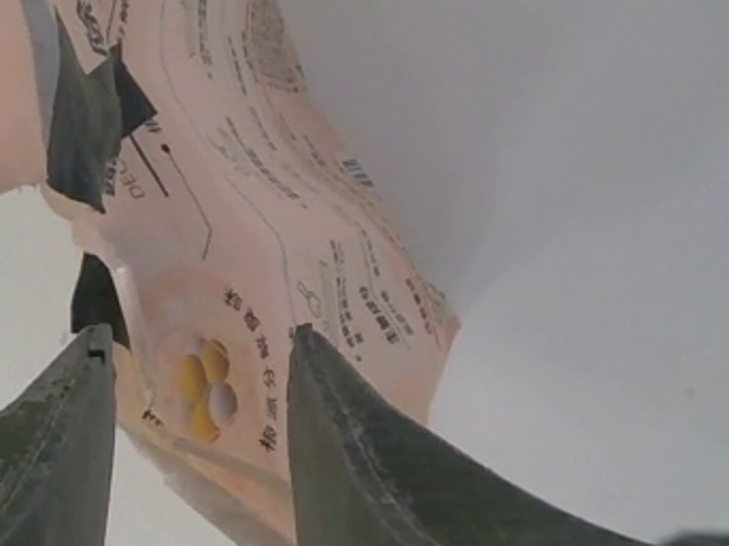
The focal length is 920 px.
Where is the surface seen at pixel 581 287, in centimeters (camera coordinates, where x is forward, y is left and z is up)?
(37.6, -8.2, -0.5)

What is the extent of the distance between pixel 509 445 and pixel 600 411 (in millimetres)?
38

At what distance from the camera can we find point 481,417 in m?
0.36

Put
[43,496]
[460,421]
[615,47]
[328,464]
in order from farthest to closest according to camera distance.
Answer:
[615,47] → [460,421] → [328,464] → [43,496]

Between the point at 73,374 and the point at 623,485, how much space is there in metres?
0.29

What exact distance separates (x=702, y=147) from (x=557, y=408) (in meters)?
0.12

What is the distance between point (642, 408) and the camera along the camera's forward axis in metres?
0.37

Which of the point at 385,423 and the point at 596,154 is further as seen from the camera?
the point at 596,154

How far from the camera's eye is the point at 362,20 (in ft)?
1.25

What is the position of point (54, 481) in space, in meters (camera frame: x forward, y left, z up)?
(0.084, 0.030, -0.020)

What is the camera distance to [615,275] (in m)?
0.38

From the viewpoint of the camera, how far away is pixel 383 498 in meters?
0.08

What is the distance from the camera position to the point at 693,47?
0.40 meters

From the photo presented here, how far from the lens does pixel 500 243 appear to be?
37.4 centimetres

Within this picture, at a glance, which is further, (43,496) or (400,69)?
(400,69)

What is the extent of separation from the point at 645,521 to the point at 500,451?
5.9 cm

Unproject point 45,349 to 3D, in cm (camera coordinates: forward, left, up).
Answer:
(34.2, 12.3, -3.0)

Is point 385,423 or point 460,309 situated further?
point 460,309

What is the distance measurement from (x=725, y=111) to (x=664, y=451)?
0.14 meters

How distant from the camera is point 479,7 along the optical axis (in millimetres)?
388

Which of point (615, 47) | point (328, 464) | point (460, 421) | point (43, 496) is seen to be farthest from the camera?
point (615, 47)

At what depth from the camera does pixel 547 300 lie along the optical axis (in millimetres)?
373

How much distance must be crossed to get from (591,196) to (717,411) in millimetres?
94
